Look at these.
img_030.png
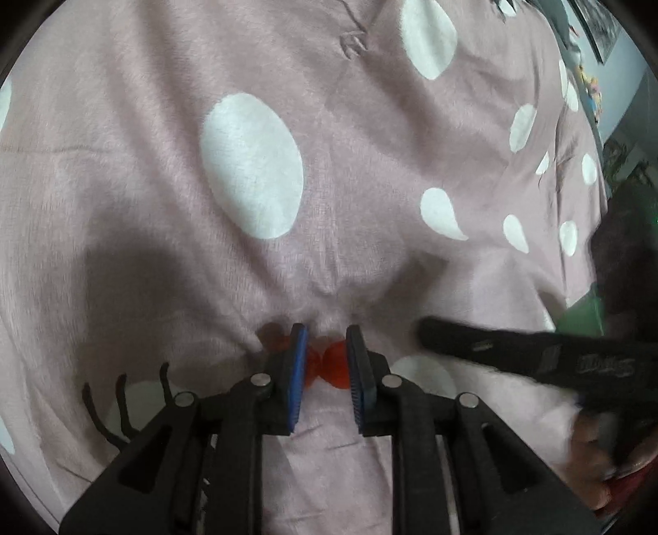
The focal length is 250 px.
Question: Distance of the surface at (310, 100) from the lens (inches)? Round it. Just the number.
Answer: 5

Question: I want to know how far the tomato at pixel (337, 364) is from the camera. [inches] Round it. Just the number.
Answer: 5

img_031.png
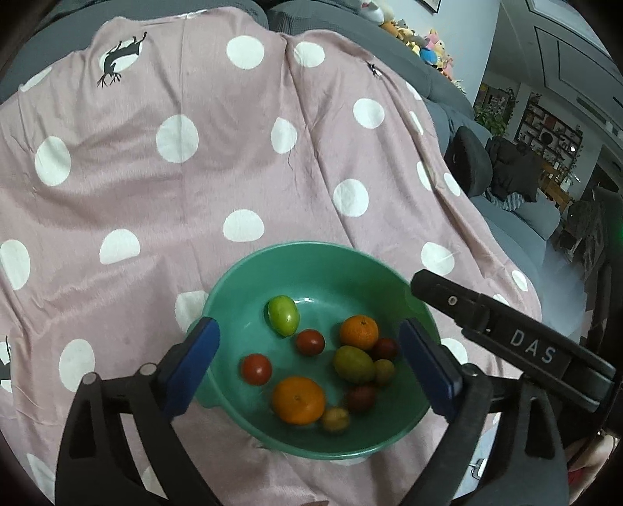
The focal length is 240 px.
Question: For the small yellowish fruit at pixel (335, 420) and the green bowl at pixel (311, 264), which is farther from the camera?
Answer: green bowl

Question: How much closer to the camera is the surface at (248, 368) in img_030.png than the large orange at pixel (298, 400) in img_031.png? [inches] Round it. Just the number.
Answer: 2

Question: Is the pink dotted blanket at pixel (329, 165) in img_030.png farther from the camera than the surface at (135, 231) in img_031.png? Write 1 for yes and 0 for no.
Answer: 0

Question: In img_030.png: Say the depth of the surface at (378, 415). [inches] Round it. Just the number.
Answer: 3

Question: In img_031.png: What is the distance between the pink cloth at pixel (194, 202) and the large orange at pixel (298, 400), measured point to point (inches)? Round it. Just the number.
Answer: 12

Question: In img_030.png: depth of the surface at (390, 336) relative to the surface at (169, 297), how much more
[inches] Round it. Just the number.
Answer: 3

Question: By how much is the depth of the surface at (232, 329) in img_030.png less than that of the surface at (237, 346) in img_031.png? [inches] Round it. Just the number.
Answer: 4

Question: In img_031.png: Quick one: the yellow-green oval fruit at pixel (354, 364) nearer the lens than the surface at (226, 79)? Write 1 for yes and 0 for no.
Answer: 1

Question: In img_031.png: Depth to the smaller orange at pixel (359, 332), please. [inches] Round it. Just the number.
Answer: 9

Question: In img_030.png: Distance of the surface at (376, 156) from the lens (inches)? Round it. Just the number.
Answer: 7

